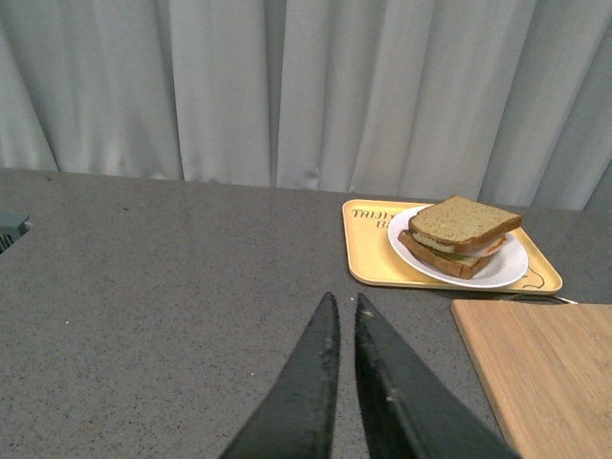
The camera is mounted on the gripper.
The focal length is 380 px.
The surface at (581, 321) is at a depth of 47.4 cm.
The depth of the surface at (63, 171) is 77.4 cm.
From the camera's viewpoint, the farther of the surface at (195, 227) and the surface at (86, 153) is the surface at (86, 153).
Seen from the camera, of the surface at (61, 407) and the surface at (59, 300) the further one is the surface at (59, 300).
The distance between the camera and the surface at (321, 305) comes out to 9.1 cm.
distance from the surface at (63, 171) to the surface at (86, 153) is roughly 7.5 cm
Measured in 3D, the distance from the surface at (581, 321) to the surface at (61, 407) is 59.0 cm.
